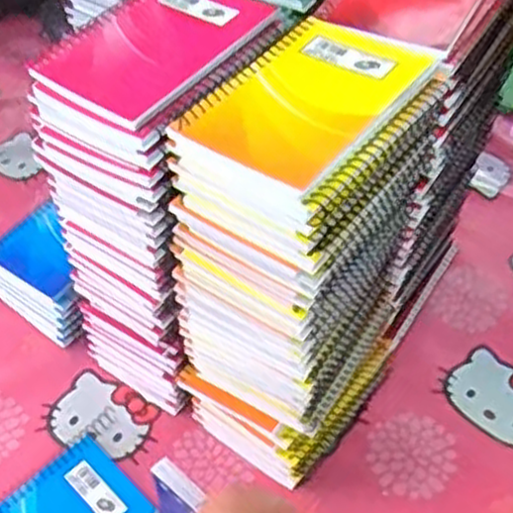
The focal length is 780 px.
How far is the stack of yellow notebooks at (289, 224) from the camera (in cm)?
50.6
